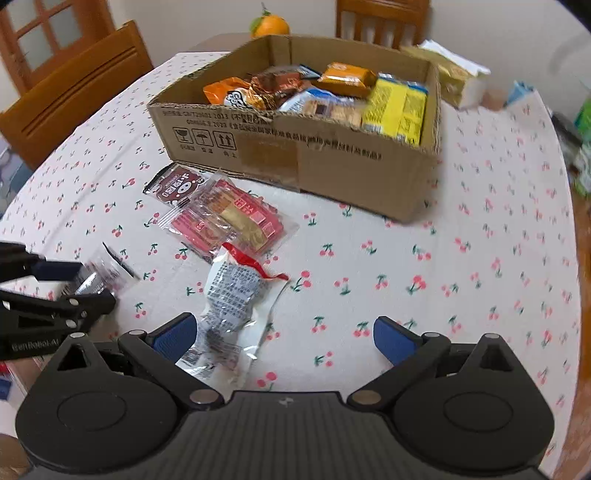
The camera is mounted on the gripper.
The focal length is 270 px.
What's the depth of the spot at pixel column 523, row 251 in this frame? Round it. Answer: 0.20 metres.
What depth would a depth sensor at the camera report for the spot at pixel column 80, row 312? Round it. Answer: 0.15 metres.
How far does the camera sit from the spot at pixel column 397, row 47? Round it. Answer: 0.83 metres.
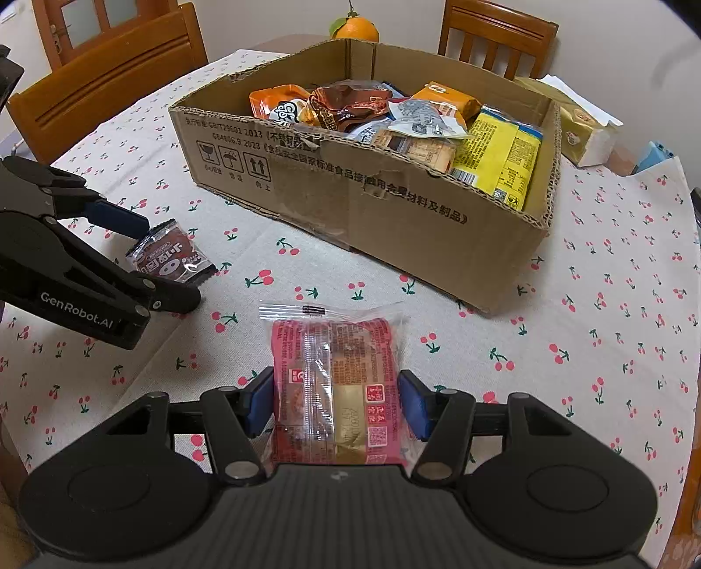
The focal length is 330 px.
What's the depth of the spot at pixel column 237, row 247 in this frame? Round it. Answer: 0.21 metres.
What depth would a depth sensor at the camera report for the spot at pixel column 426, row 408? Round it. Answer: 0.10 metres.
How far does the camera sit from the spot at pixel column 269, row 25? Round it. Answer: 1.13 metres.
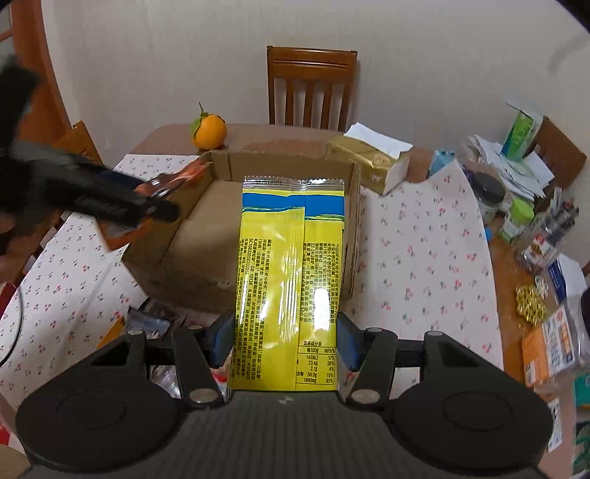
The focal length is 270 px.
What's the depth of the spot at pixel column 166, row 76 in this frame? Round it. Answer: 1.13 metres.
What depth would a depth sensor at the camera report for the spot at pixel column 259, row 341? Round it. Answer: 0.13 metres.
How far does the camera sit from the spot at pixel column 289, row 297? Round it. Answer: 0.14 metres.
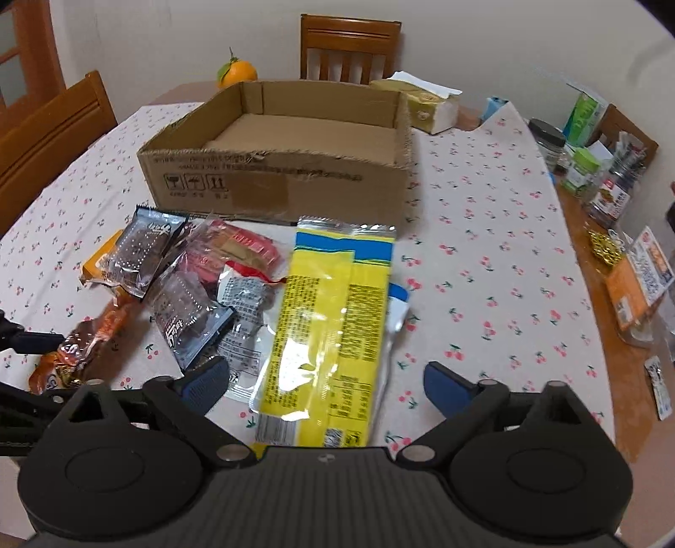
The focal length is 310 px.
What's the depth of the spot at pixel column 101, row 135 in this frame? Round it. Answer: 0.49 metres.
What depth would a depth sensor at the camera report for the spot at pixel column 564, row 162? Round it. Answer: 0.42 metres.
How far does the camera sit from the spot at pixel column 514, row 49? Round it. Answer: 0.80 metres.
